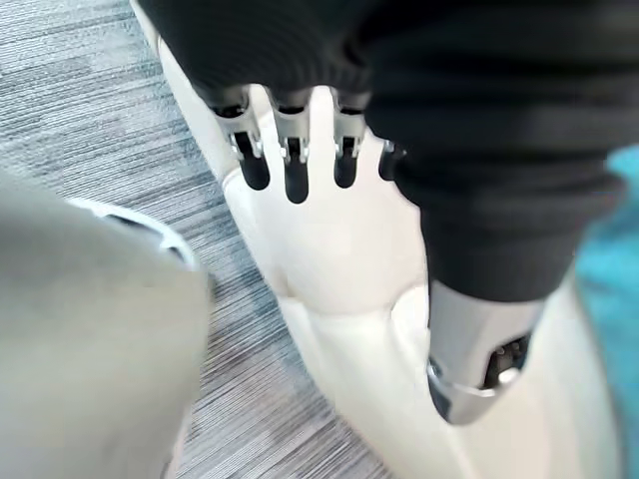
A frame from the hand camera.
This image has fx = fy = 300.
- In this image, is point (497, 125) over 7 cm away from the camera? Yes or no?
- no
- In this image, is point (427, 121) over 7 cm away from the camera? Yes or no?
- no
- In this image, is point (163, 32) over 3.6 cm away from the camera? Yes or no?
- yes
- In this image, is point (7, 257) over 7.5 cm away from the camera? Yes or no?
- yes
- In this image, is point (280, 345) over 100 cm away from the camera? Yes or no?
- no
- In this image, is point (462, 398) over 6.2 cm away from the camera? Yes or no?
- yes
